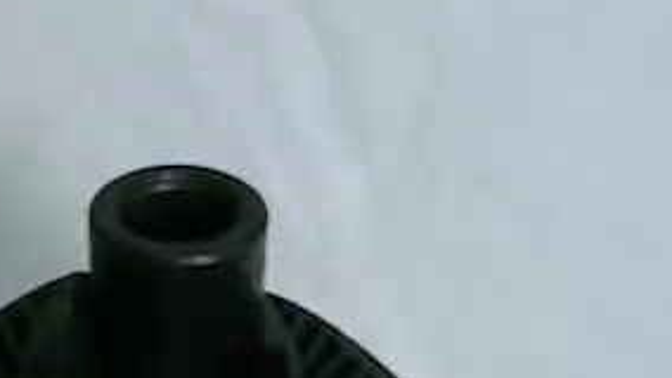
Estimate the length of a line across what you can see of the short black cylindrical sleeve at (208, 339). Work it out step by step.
Physical size ≈ 2.2 cm
Edge pixels: (91, 339), (280, 339)
Apparent size = 280 - 91 = 189 px
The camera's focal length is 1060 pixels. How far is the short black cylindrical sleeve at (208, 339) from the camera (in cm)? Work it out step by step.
Distance from the camera = focal length * physical size / apparent size = 1060 * 2.2 / 189 = 12.3 cm
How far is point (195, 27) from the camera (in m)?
0.175
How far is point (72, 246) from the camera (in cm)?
17.2
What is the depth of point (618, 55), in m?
0.172
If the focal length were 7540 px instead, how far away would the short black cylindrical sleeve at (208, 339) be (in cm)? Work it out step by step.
Distance from the camera = focal length * physical size / apparent size = 7540 * 2.2 / 189 = 87.8 cm
